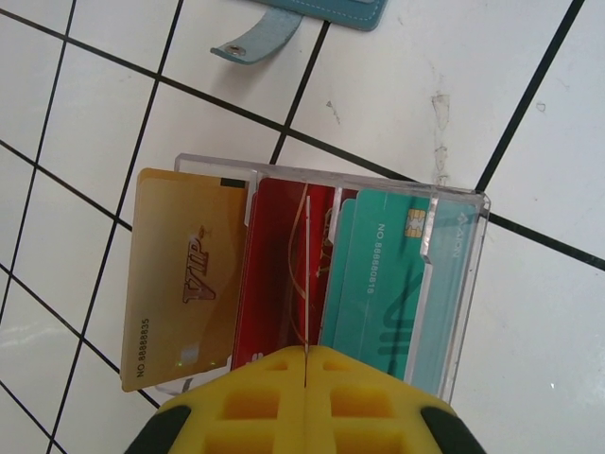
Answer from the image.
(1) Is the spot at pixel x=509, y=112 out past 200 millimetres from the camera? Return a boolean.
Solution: false
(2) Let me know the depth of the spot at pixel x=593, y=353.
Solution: 145 millimetres
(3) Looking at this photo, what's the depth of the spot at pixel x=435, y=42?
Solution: 165 millimetres
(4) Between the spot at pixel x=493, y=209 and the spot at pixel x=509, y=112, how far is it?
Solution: 41 millimetres
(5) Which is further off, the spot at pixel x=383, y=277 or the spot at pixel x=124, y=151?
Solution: the spot at pixel x=124, y=151
